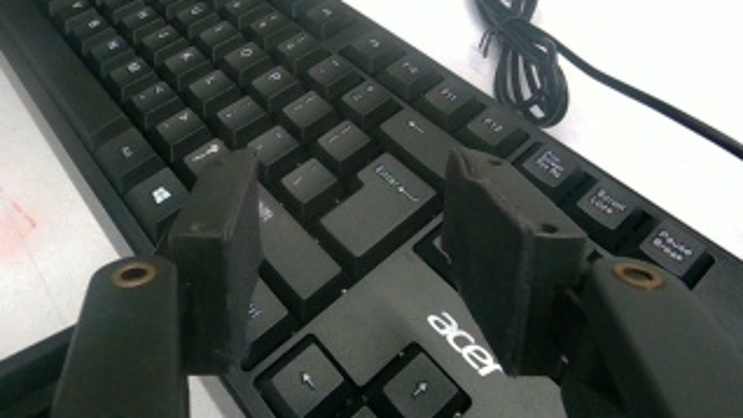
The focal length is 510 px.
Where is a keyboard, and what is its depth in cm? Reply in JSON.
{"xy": [190, 57], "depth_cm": 19.7}
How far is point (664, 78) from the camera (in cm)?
21.4
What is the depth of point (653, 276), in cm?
6.7
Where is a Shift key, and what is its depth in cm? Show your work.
Pixel: (393, 204)
Edge pixels: (358, 191), (400, 241)
Span in the image = √((400 - 358)² + (241 - 191)²) = 65 px
Physical span ≈ 1.9 cm
Distance from the camera = focal length · physical span / span in the image = 510 · 1.9 / 65 = 14.9 cm
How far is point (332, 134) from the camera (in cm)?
16.7
